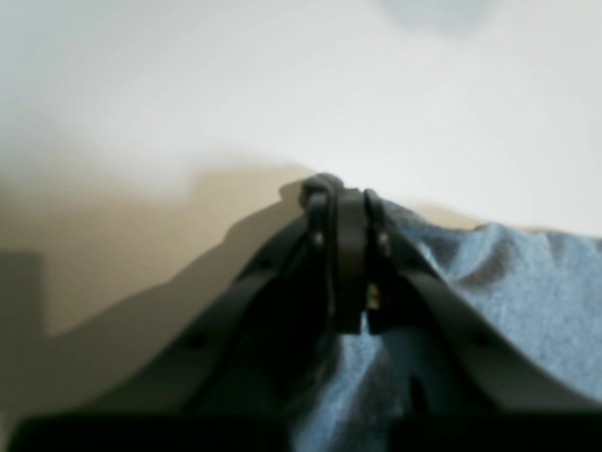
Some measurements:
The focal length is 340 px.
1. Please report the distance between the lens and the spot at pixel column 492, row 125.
0.144 metres.
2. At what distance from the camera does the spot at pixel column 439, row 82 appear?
0.140 metres.
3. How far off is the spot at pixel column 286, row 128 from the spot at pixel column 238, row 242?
0.044 metres.
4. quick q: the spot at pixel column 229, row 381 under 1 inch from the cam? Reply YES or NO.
NO.
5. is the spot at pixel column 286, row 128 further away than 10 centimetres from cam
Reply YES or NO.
YES.
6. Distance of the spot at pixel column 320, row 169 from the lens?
0.126 metres.
